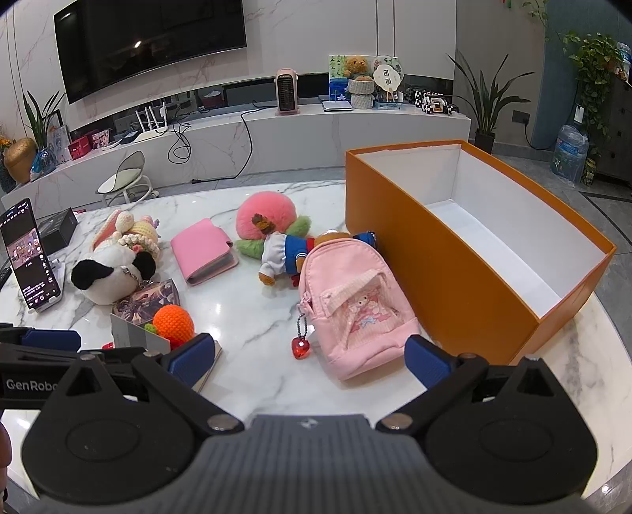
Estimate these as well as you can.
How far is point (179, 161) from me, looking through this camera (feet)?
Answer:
Point (179, 161) lies at roughly 4.7 feet from the camera.
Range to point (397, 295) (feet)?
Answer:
The distance from the camera to point (397, 295) is 0.8 feet.
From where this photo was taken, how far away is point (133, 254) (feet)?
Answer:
The image puts point (133, 254) at a depth of 1.1 feet.
